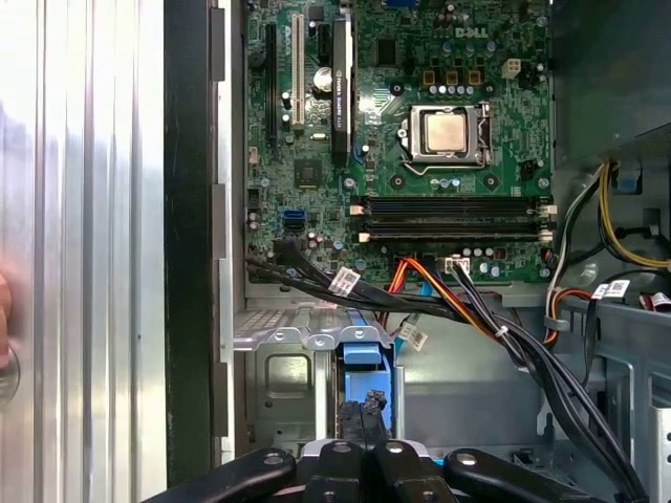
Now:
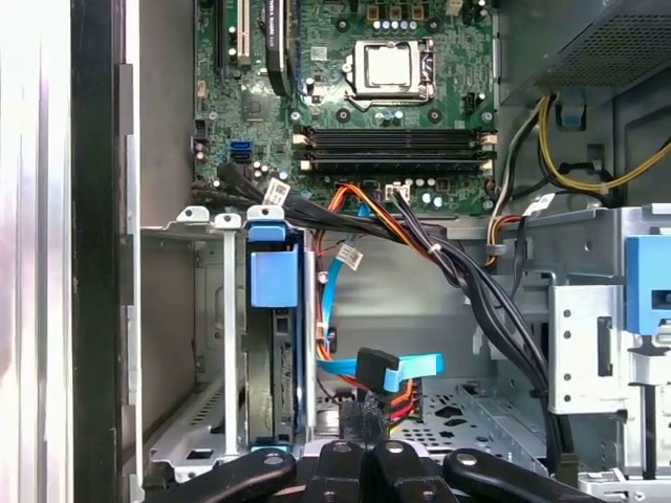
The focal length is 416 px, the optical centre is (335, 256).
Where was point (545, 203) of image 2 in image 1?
[619, 291]
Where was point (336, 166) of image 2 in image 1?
[395, 239]
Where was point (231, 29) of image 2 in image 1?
[284, 95]
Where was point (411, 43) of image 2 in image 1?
[468, 108]
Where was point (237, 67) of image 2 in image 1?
[289, 132]
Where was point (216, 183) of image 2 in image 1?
[270, 254]
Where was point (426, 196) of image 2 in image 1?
[483, 265]
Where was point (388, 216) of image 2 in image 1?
[454, 297]
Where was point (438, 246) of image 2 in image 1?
[505, 328]
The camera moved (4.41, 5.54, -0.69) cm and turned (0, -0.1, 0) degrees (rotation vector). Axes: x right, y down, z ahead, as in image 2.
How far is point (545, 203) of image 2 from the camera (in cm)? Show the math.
Match in image 1: (619, 291)
Lens distortion: small
Corrected for the turn = (619, 291) rotated by (0, 0.1, 0) degrees = (620, 291)
Disparity in y = 291 − 203 = 88 px
Pixels from centre = 291 − 256 = 35 px
Depth = (focal length × move down − pixels from centre × move ahead) ÷ disparity = (416 × 5.54 − 35 × (-0.69)) ÷ 88 = (2304.64 − (-24.15)) ÷ 88 = 2328.79 ÷ 88 = 26.5 cm
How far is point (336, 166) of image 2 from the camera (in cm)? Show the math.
Match in image 1: (395, 239)
Lens distortion: small
Corrected for the turn = (395, 239) rotated by (0, 0.1, 0) degrees = (396, 239)
Disparity in y = 239 − 166 = 73 px
Pixels from centre = 239 − 256 = -17 px
Depth = (focal length × move down − pixels from centre × move ahead) ÷ disparity = (416 × 5.54 − (-17) × (-0.69)) ÷ 73 = (2304.64 − 11.73) ÷ 73 = 2292.91 ÷ 73 = 31.4 cm
